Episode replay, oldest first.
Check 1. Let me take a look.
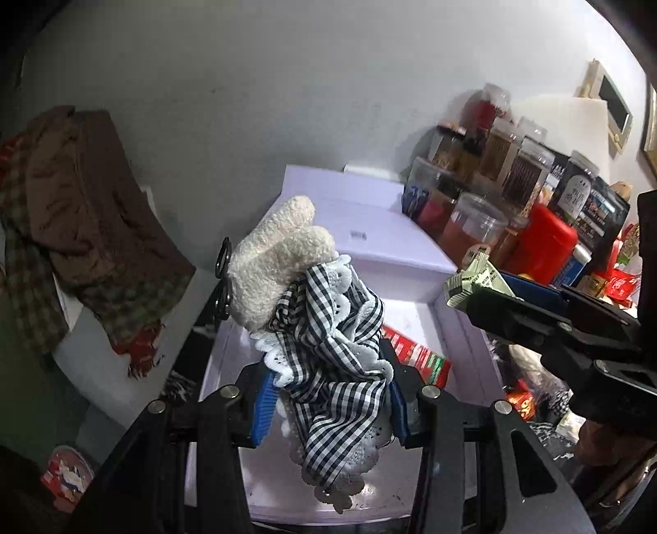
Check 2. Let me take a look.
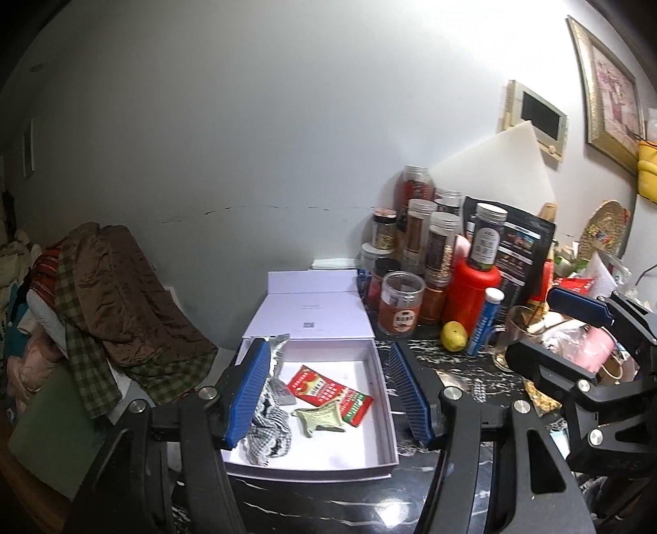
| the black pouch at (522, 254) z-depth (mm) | 400 |
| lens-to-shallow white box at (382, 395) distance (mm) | 331 |
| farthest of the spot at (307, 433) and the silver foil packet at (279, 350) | silver foil packet at (279, 350) |
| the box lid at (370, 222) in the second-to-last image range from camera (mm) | 338 |
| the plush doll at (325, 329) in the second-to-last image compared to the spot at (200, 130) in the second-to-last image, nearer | plush doll at (325, 329) in the second-to-last image |
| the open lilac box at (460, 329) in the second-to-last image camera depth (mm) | 230 |
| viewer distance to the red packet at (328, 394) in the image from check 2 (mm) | 363 |
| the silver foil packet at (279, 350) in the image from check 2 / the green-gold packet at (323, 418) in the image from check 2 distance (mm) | 128 |
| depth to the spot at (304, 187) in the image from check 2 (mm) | 598 |
